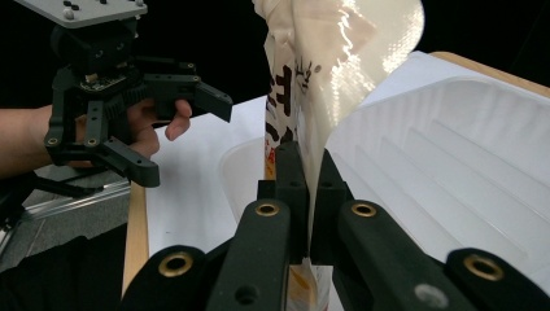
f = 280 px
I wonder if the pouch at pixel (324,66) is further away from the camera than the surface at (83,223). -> no
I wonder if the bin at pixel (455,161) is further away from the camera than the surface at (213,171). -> no
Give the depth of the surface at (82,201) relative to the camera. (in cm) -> The camera is 121.0cm from the surface at (82,201).
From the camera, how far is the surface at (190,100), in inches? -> About 10.8in from the camera.
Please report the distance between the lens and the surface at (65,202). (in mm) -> 1215mm.
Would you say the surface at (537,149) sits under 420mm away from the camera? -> yes
